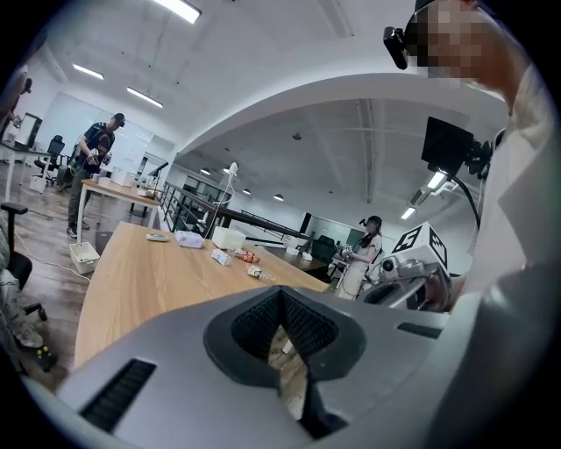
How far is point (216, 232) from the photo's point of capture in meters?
0.848

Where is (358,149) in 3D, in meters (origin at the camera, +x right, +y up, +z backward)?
(1.897, 1.693, -2.631)

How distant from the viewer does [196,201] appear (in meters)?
1.365

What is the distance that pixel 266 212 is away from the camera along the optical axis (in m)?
6.105

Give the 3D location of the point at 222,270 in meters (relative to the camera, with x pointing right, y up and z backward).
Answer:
(-0.266, -0.234, -0.574)

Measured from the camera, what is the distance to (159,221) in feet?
8.091

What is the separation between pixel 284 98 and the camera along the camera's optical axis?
959 mm

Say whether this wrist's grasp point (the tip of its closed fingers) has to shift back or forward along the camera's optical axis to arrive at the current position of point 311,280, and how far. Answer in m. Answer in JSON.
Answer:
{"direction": "forward", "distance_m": 0.805}

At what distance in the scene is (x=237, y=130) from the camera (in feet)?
11.067

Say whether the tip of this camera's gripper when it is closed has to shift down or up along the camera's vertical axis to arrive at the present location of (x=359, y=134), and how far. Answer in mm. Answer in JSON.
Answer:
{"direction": "up", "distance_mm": 1849}

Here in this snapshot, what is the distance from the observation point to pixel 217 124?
1.697 m

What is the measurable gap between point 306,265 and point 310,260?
1.057ft

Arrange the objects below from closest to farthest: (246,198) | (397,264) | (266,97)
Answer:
(397,264) < (266,97) < (246,198)

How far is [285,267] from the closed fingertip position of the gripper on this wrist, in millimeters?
954

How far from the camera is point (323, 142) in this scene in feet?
9.679

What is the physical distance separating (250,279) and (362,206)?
19.183 feet

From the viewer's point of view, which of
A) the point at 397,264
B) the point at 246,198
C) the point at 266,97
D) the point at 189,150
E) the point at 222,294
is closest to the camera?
the point at 397,264

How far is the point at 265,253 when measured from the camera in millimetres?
1181

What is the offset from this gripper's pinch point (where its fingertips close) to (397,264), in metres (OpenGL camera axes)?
(0.172, -0.013, -0.045)

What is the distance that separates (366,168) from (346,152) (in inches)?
31.19

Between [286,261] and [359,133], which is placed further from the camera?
[359,133]

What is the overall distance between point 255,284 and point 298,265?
31.27 inches

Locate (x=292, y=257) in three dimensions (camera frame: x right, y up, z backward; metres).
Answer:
(0.159, -0.431, -1.520)

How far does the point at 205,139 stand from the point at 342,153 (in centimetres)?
326.8

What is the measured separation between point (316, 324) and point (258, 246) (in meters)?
1.318

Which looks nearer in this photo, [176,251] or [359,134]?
[176,251]

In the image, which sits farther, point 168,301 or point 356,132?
point 356,132
